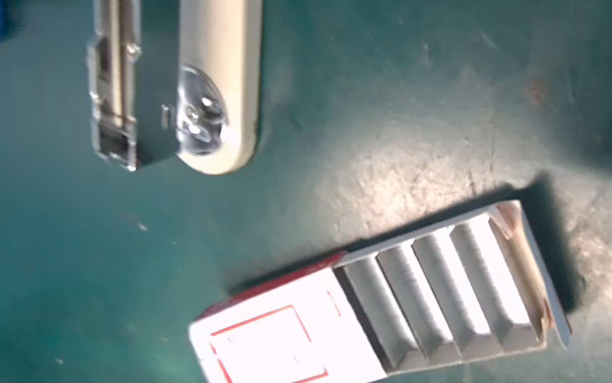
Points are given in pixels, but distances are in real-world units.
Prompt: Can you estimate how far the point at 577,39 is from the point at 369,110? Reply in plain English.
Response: My estimate is 6.2 cm.

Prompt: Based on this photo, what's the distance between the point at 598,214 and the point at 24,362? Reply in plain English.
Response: Best guess: 32.9 cm.

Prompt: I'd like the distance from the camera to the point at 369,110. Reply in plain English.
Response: 14.8 cm from the camera.

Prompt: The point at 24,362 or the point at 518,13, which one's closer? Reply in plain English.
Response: That's the point at 518,13.

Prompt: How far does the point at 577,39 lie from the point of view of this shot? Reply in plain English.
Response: I'd estimate 10.5 cm.

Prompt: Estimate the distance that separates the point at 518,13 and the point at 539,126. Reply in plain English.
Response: I'd say 2.7 cm.

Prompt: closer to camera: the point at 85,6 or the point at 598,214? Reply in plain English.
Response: The point at 598,214, I think.

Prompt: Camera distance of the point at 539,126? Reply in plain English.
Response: Roughly 11.8 cm.

